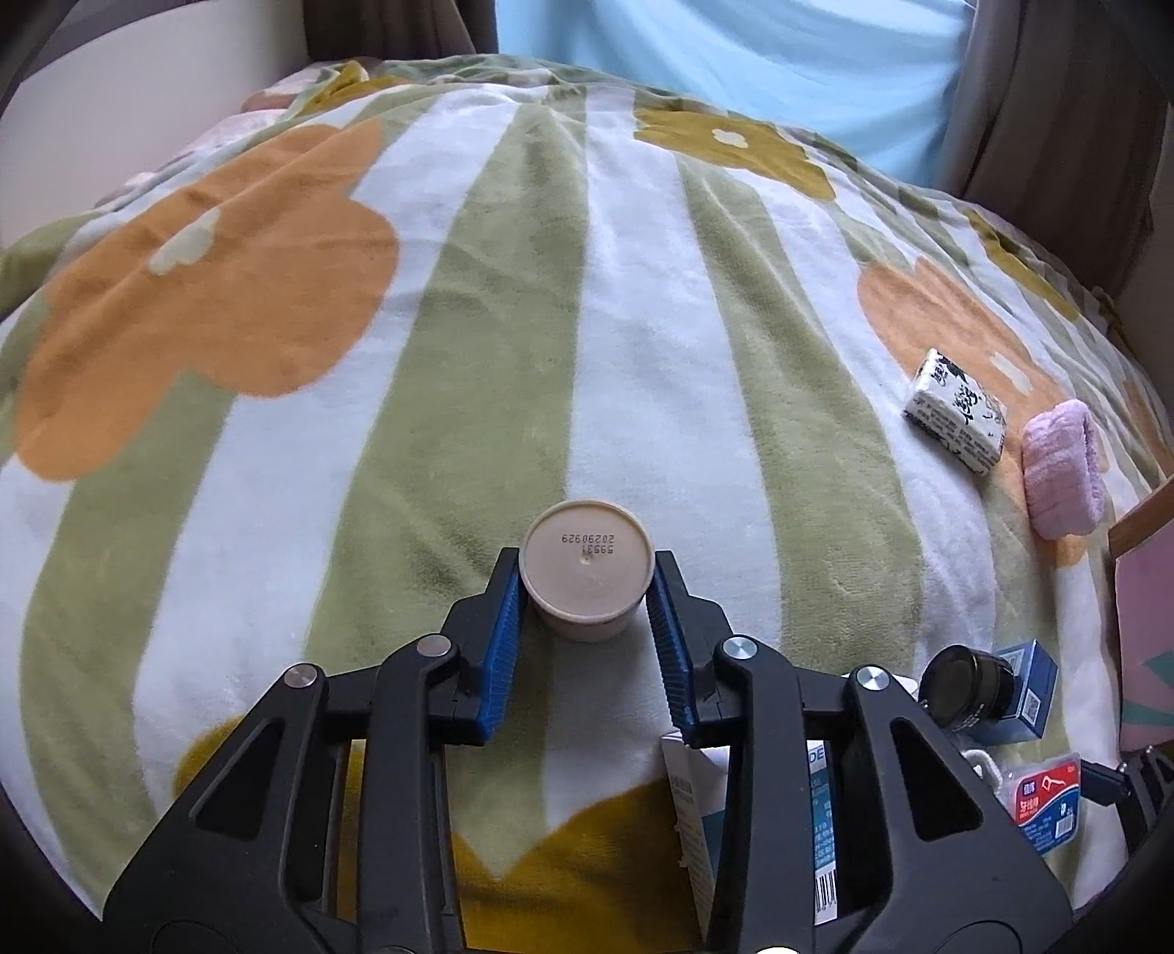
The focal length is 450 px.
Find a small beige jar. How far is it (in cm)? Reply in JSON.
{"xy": [587, 573], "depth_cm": 10.6}
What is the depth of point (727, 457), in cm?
15.6
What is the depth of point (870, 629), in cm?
12.6
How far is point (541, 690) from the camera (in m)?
0.11
